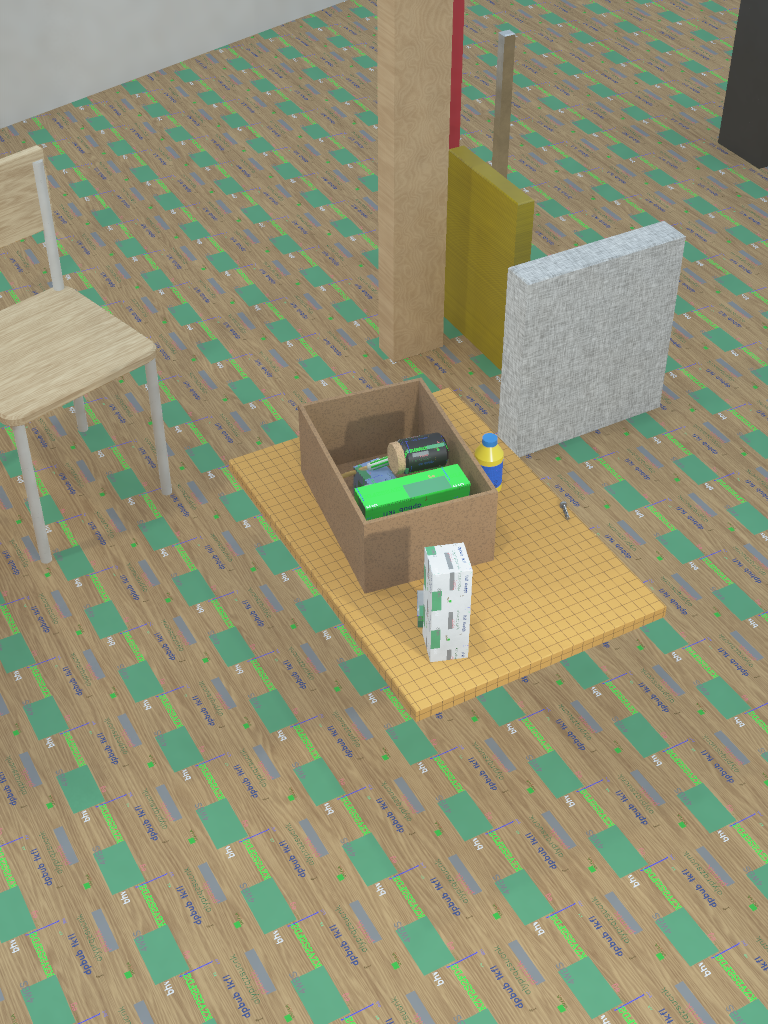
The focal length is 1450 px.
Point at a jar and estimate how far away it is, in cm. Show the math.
Location: (418, 453)
Edge pixels: (388, 459), (447, 448)
Apparent size = sqrt((447 - 388)**2 + (459 - 448)**2) = 60 px
Real size ~ 11.4 cm
Distance from the camera = focal length * real size / apparent size = 1450 * 11.4 / 60 = 275.5 cm
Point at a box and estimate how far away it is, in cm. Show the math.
Location: (447, 601)
Edge pixels: (423, 601), (470, 603)
Apparent size = sqrt((470 - 423)**2 + (603 - 601)**2) = 47 px
Real size ~ 8.2 cm
Distance from the camera = focal length * real size / apparent size = 1450 * 8.2 / 47 = 253.0 cm
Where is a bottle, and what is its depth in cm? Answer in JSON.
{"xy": [491, 458], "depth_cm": 284.0}
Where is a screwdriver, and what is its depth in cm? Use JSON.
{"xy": [370, 466], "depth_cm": 281.8}
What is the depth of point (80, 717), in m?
3.26
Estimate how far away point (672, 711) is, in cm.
326.8
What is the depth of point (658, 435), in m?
4.03
